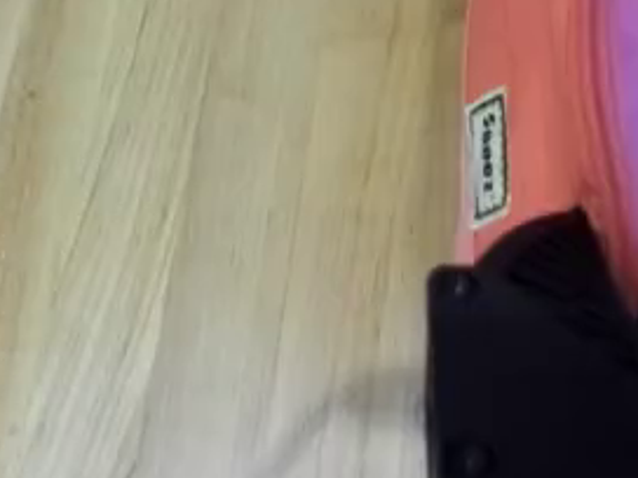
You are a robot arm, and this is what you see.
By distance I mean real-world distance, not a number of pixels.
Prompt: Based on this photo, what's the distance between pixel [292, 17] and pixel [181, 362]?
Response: About 13.2 cm.

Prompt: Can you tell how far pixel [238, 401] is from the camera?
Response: About 29.2 cm.

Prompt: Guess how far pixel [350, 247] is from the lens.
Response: About 29.0 cm.

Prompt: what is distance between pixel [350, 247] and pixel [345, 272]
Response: About 0.9 cm.

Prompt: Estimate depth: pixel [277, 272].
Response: About 29.7 cm.

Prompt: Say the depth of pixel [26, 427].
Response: About 31.8 cm.

